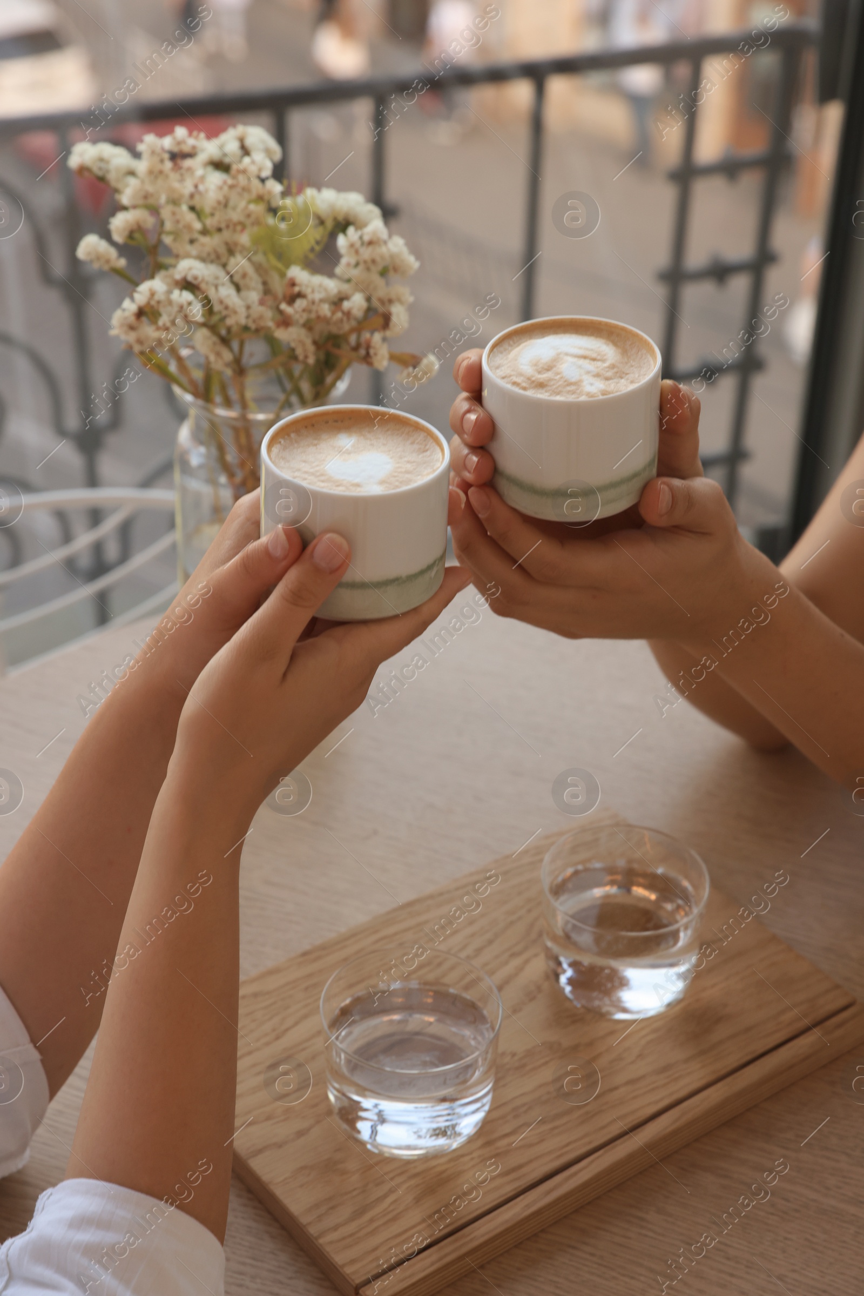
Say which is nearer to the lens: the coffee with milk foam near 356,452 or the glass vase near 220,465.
The coffee with milk foam
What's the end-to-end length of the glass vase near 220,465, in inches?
6.3 inches
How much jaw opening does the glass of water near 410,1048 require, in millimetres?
80 millimetres
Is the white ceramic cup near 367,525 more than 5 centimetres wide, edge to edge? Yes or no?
Yes
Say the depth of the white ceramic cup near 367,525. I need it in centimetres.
81.0 centimetres
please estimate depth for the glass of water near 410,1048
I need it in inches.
35.4 inches
